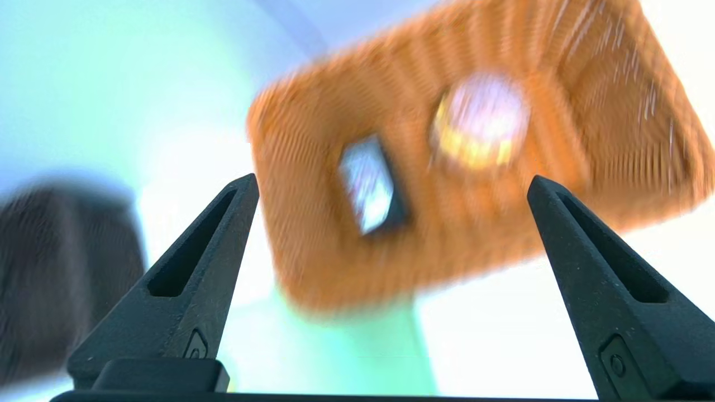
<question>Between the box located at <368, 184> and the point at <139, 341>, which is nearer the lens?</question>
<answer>point at <139, 341></answer>
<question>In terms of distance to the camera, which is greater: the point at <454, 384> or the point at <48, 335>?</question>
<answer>point at <48, 335></answer>
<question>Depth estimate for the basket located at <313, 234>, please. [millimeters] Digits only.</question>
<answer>322</answer>
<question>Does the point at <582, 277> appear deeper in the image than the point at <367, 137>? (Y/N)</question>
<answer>N</answer>
